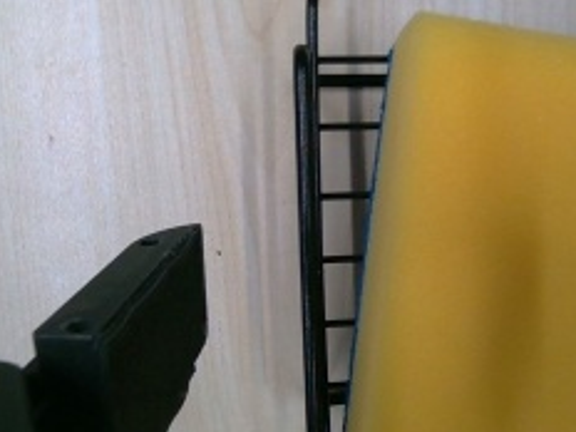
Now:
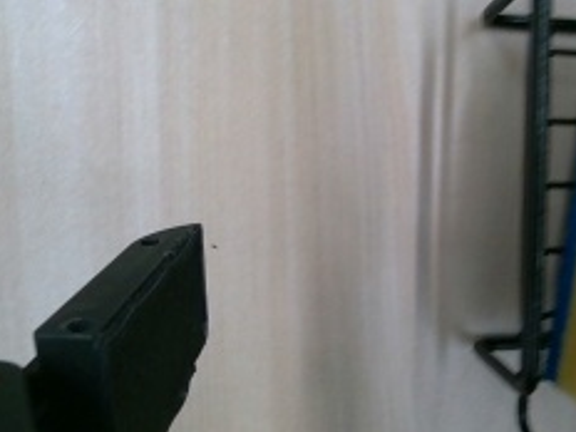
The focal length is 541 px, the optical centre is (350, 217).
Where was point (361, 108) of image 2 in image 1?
[182, 175]
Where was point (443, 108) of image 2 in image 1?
[265, 170]
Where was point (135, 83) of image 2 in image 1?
out of view
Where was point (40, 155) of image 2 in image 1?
out of view
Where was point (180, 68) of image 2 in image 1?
out of view
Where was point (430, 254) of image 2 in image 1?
[262, 313]
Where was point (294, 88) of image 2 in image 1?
[113, 160]
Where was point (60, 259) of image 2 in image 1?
out of view
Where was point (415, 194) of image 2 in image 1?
[243, 256]
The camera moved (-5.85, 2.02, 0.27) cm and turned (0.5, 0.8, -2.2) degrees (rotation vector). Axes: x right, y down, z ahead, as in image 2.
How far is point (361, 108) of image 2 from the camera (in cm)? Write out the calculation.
Same point in image 1: (182, 175)
Lens distortion: small
Without the rotation = (182, 175) rotated by (-0.5, -0.8, 2.2) degrees = (175, 173)
Shift in x = 175 - 361 = -186 px
Pixels from centre = 175 - 350 = -175 px
Depth = (focal length · move right - pixels from centre · move ahead) / shift = (541 · (-5.85) - (-175) · 0.27) / (-186) = (-3164.85 - (-47.25)) / (-186) = -3117.6 / (-186) = 16.8 cm
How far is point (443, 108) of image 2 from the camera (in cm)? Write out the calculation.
Same point in image 1: (265, 170)
Lens distortion: small
Without the rotation = (265, 170) rotated by (-0.5, -0.8, 2.2) degrees = (259, 171)
Shift in x = 259 - 443 = -184 px
Pixels from centre = 259 - 350 = -91 px
Depth = (focal length · move right - pixels from centre · move ahead) / shift = (541 · (-5.85) - (-91) · 0.27) / (-184) = (-3164.85 - (-24.57)) / (-184) = -3140.28 / (-184) = 17.1 cm
